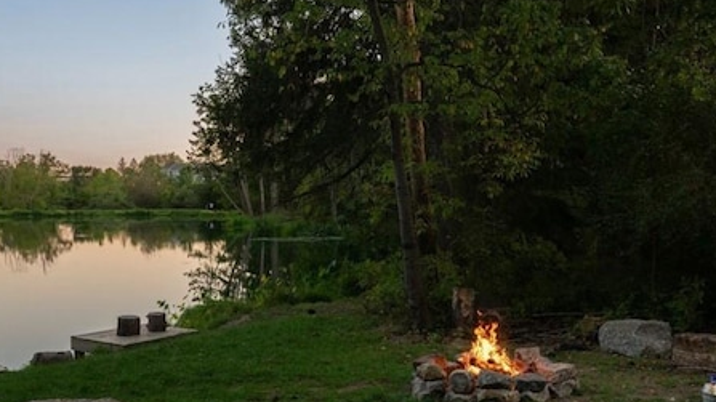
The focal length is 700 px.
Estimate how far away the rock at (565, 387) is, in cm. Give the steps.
Opposite edges: (549, 390), (578, 384)
True size ≈ 30.1 cm
Size in the image = sqrt((578 - 549)^2 + (390 - 384)^2) = 30 px
Distance = focal length * true size / size in the image = 700 * 30.1 / 30 = 702.3 cm
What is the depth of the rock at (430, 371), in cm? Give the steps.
Opposite edges: (415, 372), (446, 372)
True size ≈ 31.8 cm
Size in the image = 446 - 415 = 31 px
Distance = focal length * true size / size in the image = 700 * 31.8 / 31 = 718.1 cm
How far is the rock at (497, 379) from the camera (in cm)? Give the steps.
Opposite edges: (476, 379), (514, 380)
True size ≈ 37.1 cm
Size in the image = sqrt((514 - 476)^2 + (380 - 379)^2) = 38 px
Distance = focal length * true size / size in the image = 700 * 37.1 / 38 = 683.4 cm
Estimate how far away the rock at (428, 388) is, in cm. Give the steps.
Opposite edges: (411, 388), (445, 392)
True size ≈ 34.4 cm
Size in the image = sqrt((445 - 411)^2 + (392 - 388)^2) = 34 px
Distance = focal length * true size / size in the image = 700 * 34.4 / 34 = 708.2 cm
